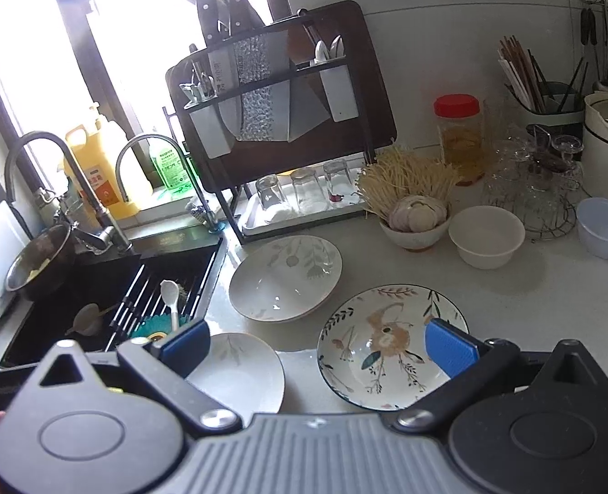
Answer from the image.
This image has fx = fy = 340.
At what distance from the camera does the spot at pixel (456, 61) appear?
around 55.1 cm
i need the depth for the spot at pixel (480, 276)
around 44.4 cm
Could you estimate how far the spot at pixel (413, 388) is from the camera?
around 34.4 cm
